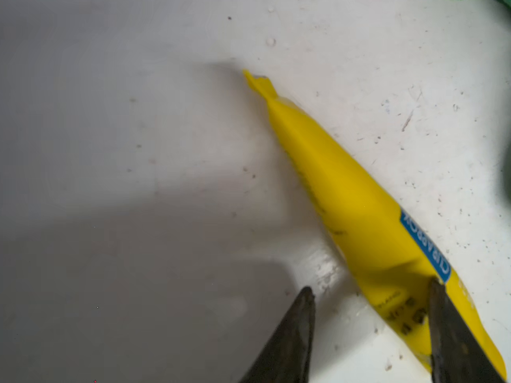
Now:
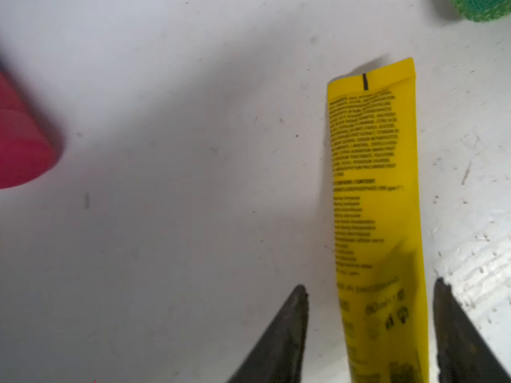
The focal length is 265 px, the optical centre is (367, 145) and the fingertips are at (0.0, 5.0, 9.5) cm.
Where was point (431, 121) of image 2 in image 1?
[386, 61]
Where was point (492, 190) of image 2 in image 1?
[424, 142]
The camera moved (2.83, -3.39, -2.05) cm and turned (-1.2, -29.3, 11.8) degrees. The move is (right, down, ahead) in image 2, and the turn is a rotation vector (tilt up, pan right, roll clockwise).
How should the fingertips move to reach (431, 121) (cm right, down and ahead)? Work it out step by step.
Match in image 1: (386, 61)
Lens distortion: small
With the camera's turn undone = (386, 61) rotated by (1.2, 29.3, -11.8) degrees = (517, 21)
Disparity in y = 21 - 121 = -100 px
Pixels from centre = 21 - 145 = -124 px
Depth = (focal length * move down - pixels from centre * move ahead) / disparity = (265 * (-3.39) - (-124) * (-2.05)) / (-100) = (-898.35 - 254.2) / (-100) = -1152.55 / (-100) = 11.5 cm
Right of the camera = (x - centre x) * depth / focal length = (431 - 367) * 11.5 / 265 = 2.8 cm
Down from the camera = (y - centre y) * depth / focal length = (121 - 145) * 11.5 / 265 = -1.0 cm
Offset = (right, down, depth) - fingertips = (2.8, -1.0, 11.5) - (0.0, 5.0, 9.5) = (2.8, -6.0, 2.0) cm
If I closed now, would that point be between the fingertips? no
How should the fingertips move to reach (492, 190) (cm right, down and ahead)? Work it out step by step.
Match in image 1: (424, 142)
Lens distortion: small
With the camera's turn undone = (424, 142) rotated by (1.2, 29.3, -11.8) degrees = (596, 102)
Disparity in x = 596 - 492 = 104 px
Pixels from centre = 596 - 367 = 229 px
Depth = (focal length * move right - pixels from centre * move ahead) / disparity = (265 * 2.83 - 229 * (-2.05)) / 104 = (749.95 - (-469.45)) / 104 = 1219.4 / 104 = 11.7 cm
Right of the camera: about 5.5 cm
Down from the camera: about 1.8 cm
Offset = (right, down, depth) - fingertips = (5.5, 1.8, 11.7) - (0.0, 5.0, 9.5) = (5.5, -3.2, 2.2) cm
If I closed now, would that point be between the fingertips? no
